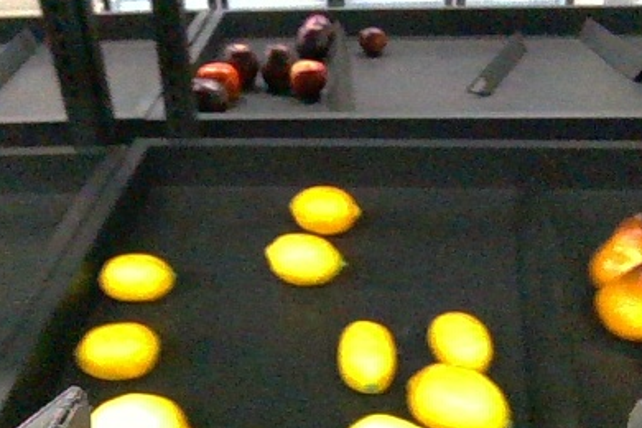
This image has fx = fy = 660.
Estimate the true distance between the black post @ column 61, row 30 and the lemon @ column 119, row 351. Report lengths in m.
0.466 m

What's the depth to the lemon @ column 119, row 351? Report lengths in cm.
67.0 cm

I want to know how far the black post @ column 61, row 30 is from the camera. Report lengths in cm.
86.6 cm

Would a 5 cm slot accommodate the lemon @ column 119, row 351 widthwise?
No

